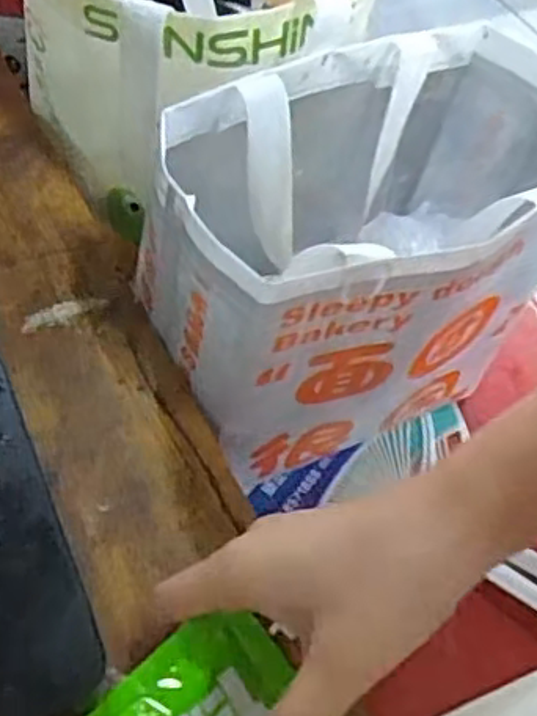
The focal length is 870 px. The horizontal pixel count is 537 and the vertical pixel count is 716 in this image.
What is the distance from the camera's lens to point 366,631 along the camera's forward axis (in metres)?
0.294

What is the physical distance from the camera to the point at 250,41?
1.378 ft

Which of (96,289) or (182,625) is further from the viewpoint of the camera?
(96,289)

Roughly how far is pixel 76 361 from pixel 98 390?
0.020 meters

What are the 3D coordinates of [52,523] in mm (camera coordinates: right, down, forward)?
(-81, 62, 326)

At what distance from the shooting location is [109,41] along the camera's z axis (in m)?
0.432

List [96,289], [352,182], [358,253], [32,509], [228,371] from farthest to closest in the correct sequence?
[352,182]
[96,289]
[228,371]
[358,253]
[32,509]

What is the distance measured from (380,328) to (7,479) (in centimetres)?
17.8

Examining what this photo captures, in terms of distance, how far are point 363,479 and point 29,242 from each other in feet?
0.810

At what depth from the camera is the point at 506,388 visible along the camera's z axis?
646mm

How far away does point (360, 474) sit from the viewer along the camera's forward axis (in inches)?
21.62

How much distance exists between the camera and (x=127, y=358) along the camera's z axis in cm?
43.8

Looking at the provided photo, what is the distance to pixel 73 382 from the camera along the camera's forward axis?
0.426m

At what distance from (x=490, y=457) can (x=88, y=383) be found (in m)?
0.206

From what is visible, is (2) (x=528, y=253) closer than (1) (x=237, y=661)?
No

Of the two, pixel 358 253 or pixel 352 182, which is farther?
pixel 352 182

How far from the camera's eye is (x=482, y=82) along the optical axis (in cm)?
49.5

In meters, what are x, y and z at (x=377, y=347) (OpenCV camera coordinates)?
(0.051, -0.005, 0.423)

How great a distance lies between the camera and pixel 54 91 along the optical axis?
19.99 inches

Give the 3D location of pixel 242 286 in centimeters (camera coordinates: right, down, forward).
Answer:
(-1.1, -2.9, 35.3)

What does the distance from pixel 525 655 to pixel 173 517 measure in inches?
9.07

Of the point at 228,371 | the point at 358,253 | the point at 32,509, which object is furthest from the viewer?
the point at 228,371

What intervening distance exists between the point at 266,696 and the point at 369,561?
7.8cm
